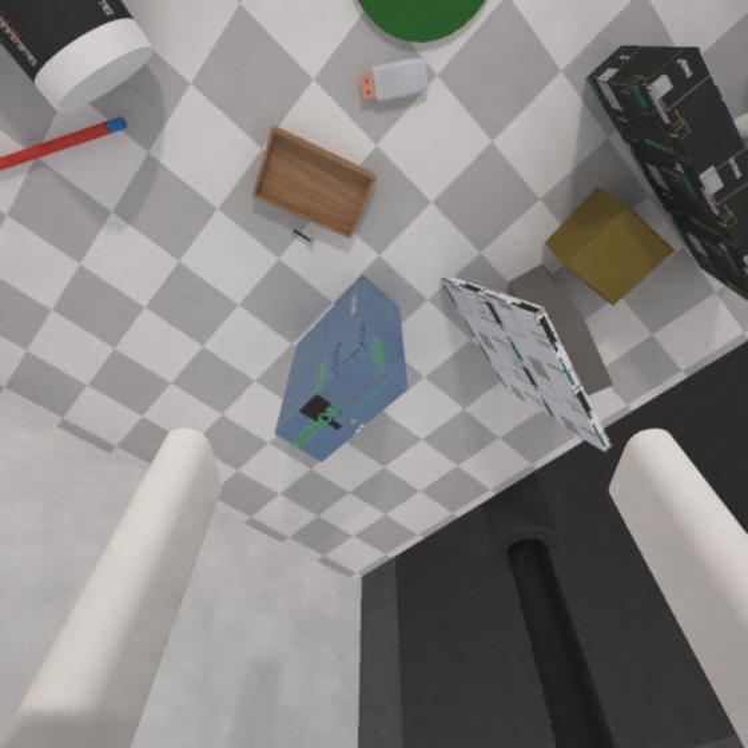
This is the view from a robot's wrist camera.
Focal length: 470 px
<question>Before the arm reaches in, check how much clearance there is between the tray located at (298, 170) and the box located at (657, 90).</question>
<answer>15.2 cm</answer>
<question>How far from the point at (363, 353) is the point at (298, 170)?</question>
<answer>15.2 cm</answer>
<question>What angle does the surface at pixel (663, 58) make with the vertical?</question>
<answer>0°</answer>
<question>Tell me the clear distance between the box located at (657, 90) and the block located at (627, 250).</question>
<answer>1.9 cm</answer>
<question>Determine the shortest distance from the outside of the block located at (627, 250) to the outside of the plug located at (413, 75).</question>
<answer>14.4 cm</answer>
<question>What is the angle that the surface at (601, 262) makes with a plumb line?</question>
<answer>90°</answer>
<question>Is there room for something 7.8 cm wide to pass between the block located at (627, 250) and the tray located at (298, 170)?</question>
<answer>Yes</answer>
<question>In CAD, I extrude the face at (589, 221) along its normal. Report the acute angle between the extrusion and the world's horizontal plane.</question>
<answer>0°</answer>
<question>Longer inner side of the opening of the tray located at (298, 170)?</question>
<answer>7.4 cm</answer>
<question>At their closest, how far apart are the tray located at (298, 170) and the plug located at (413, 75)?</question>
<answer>4.0 cm</answer>
